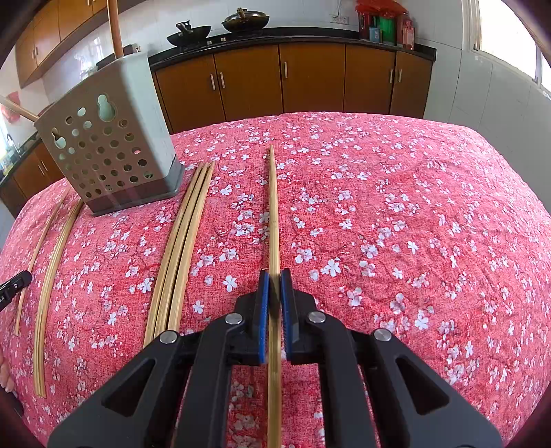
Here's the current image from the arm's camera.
depth at the grey-green perforated utensil holder at column 114, row 137 ... 0.131 meters
measured depth of pixel column 380, row 306 ... 0.109 meters
greater camera distance (pixel column 204, row 104, pixel column 282, row 202) ... pixel column 204, row 104
pixel column 252, row 336 depth estimate ... 0.071 meters
deeper of pixel column 407, row 313 and pixel column 249, row 223 ... pixel column 249, row 223
